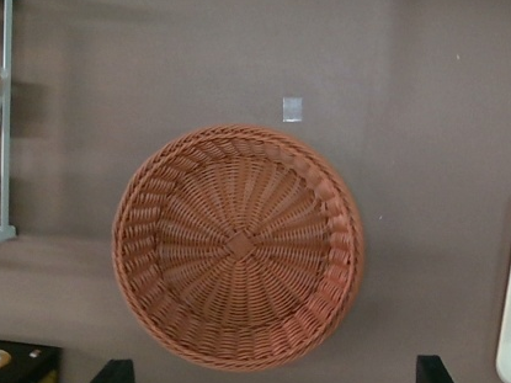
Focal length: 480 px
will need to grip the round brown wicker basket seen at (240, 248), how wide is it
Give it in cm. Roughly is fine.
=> 29 centimeters.
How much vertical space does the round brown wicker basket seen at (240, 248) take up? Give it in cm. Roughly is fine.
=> 6 centimeters.
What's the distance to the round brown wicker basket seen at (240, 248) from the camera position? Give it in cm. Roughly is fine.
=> 60 centimeters.
